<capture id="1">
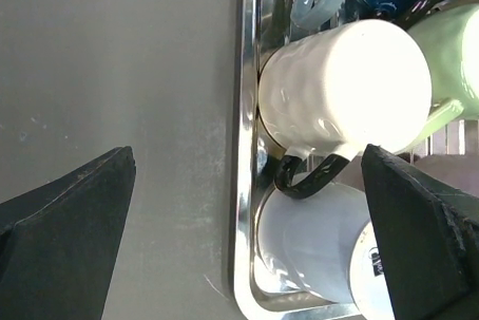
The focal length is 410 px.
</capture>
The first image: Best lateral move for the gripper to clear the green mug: left.
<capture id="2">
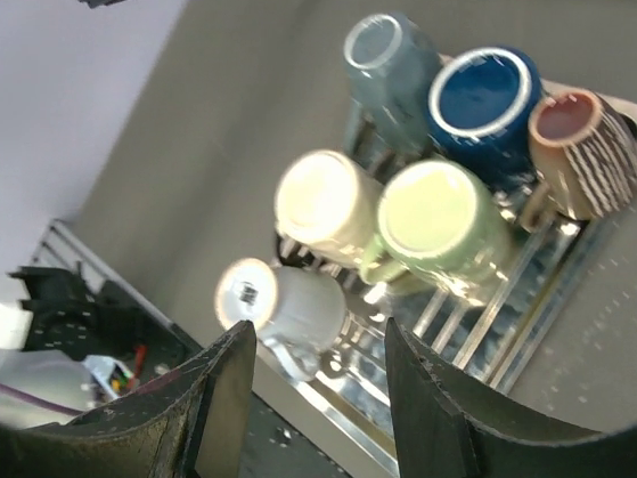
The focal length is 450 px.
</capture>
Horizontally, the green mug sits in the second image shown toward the right.
